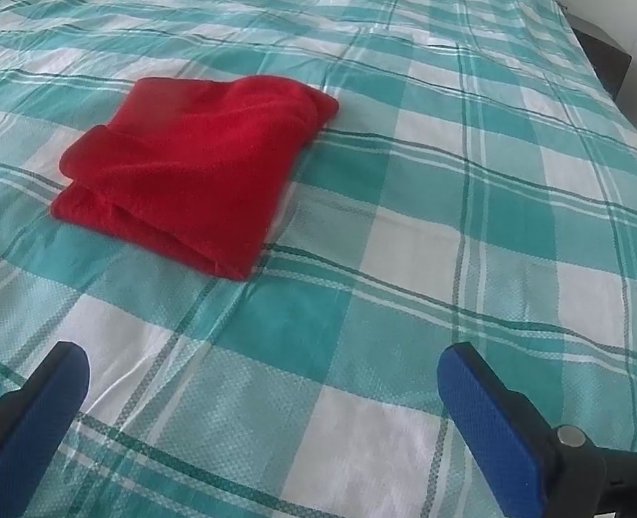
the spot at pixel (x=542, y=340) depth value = 30 cm
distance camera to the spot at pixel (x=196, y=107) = 40 cm
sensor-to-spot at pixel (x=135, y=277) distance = 28 cm
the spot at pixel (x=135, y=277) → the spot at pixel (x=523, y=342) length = 30 cm
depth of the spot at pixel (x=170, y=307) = 27 cm
